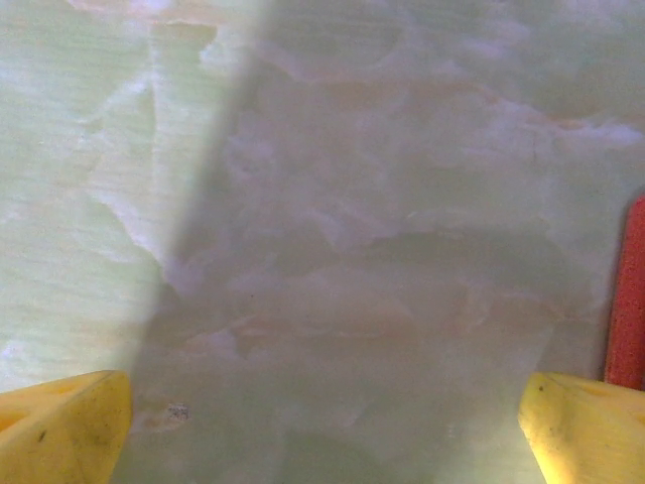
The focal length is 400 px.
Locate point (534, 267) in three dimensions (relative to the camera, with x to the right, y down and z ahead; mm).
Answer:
(50, 6, 93)

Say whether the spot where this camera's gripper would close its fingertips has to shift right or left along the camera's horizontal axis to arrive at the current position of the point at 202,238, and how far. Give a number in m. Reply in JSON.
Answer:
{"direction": "left", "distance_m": 0.030}

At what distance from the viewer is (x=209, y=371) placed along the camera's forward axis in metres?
0.095

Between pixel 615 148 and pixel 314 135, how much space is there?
0.070 meters

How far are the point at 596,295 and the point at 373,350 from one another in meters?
0.054

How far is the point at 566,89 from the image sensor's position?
9.2cm

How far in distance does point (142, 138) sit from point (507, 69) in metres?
0.088

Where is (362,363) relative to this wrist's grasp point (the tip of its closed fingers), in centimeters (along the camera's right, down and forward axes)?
(0.8, -0.1, -0.1)

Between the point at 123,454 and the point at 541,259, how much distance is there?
111 mm

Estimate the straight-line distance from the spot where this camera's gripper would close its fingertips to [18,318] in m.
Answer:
0.076

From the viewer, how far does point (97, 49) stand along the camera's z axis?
0.095m

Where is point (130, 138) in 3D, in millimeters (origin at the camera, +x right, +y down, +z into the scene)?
(-46, -25, 95)

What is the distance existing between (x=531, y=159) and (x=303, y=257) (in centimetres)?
5.8

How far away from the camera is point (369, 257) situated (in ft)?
0.307

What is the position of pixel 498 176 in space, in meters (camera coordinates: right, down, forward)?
(0.041, -0.015, 0.093)

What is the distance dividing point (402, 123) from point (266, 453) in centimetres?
8.5

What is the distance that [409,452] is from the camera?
0.307 ft

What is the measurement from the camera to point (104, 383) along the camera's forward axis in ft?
0.279

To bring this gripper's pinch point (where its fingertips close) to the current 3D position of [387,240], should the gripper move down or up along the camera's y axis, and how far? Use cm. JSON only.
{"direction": "up", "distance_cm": 3.0}

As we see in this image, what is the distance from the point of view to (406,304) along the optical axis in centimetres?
9.3

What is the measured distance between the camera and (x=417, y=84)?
0.305 feet

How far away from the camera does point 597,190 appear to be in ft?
0.302
